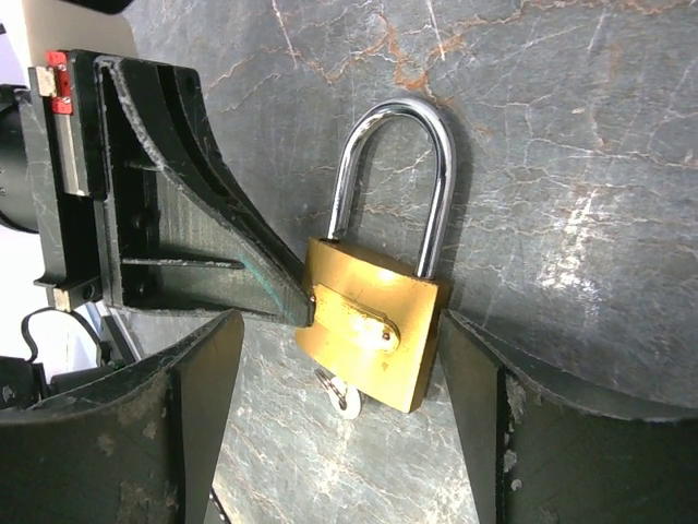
**Find the distance between the point at (308, 284) and the padlock at pixel (371, 328).**
Roughly 3.9 cm.

**What is the depth value of the key at pixel (333, 393)?**
It's 19.5 cm away.

**Let me know the depth of the point at (428, 237).**
It's 14.9 cm away.

**Kindly provide the distance between the key at pixel (333, 393) and the point at (444, 394).**
My estimate is 5.9 cm.

**How far off is the point at (344, 430) from whoever took this picture?**
I'd estimate 19.8 cm.

**depth of the point at (292, 233) relative to the point at (169, 199), how much more**
Close to 5.0 cm.

